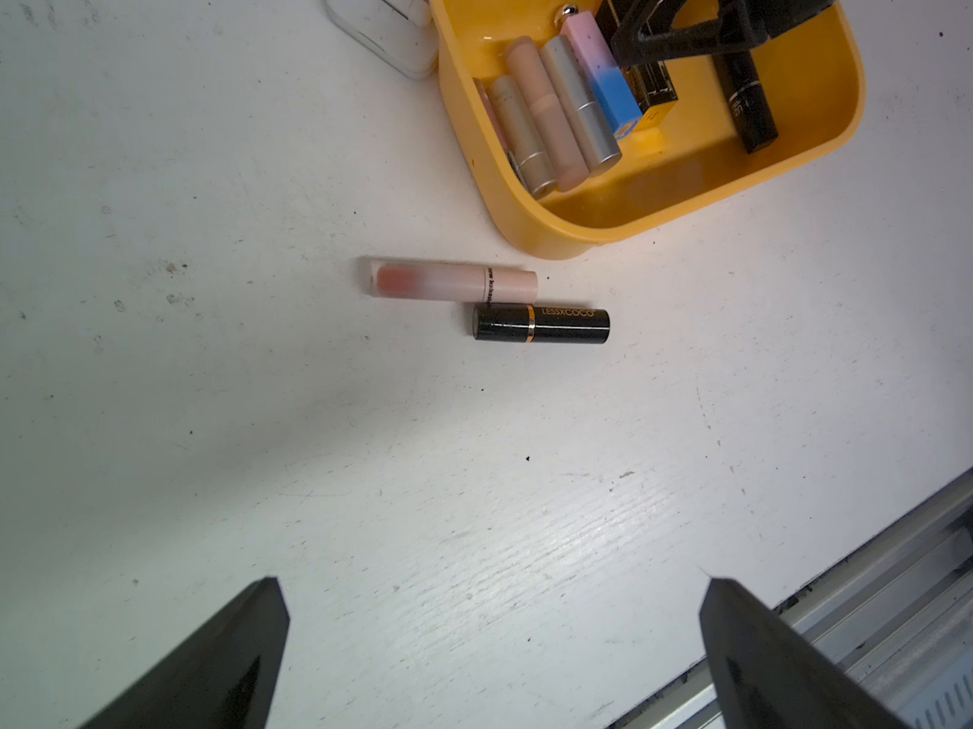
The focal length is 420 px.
finger-to-black tube at (540, 326) gap	15.5 cm
Image-frame vertical shift to point the jaws at the pink tube at (450, 282)	up
the pink tube at (450, 282) left/right of gripper	left
fingertips to the pink tube at (450, 282) along approach axis	15.7 cm
